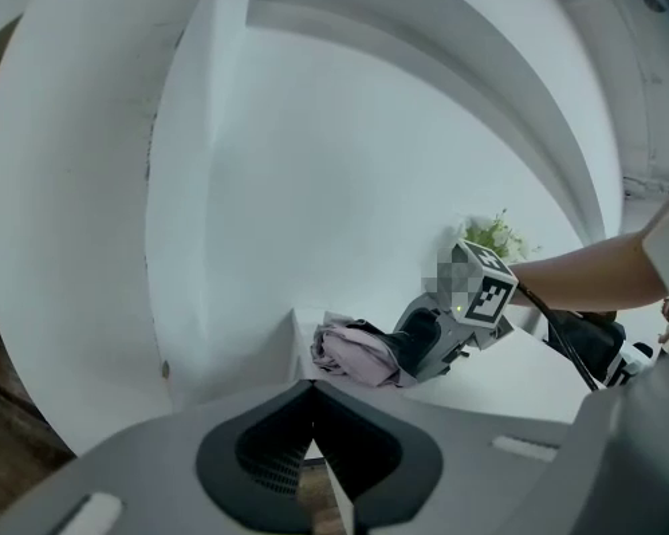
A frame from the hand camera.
deeper object, the surface at (183, 325) vs the surface at (205, 313): surface at (205, 313)
estimated depth of the umbrella @ (353, 349) (inches): 8.9
the surface at (314, 349) depth (inches): 10.0
the surface at (439, 236) depth (inches): 19.1
the surface at (217, 196) range from camera (inches): 12.4
distance camera to the surface at (177, 204) (inches): 8.0
the surface at (251, 140) camera distance (inches): 12.1
